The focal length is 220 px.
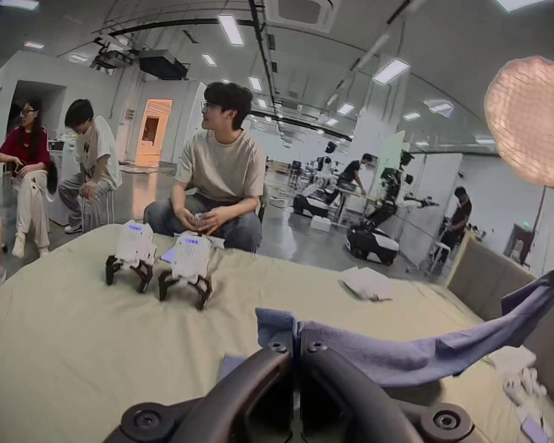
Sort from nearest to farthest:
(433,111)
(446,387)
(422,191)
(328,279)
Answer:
(446,387), (328,279), (422,191), (433,111)

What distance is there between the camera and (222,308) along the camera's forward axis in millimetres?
566

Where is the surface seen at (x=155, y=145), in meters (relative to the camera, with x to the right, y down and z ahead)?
(-4.114, -2.578, 6.278)

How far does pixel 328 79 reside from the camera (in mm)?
6152

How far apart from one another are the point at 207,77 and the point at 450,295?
8177mm

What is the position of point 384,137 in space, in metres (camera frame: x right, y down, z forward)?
(2.997, -2.456, 5.335)

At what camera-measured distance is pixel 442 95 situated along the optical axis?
4.91 meters

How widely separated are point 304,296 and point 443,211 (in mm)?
2647

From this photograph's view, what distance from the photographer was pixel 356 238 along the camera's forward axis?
2594 millimetres

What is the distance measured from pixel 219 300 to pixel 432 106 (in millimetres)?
8271

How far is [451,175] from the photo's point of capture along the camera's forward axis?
2.20 m

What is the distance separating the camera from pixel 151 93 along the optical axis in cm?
559.0

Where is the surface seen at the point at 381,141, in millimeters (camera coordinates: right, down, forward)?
(2918, -2326, 5372)

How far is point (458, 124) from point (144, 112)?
10875mm

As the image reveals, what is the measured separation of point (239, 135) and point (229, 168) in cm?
17.9

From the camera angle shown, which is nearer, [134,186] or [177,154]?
[134,186]

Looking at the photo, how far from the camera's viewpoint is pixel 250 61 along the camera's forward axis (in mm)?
5700

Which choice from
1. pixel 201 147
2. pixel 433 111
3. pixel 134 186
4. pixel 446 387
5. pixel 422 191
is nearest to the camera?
pixel 446 387

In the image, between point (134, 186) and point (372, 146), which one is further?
point (372, 146)

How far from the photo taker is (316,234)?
3.23 metres

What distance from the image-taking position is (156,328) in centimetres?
42.7

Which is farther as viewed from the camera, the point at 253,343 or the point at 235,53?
the point at 235,53

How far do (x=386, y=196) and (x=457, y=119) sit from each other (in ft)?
21.47
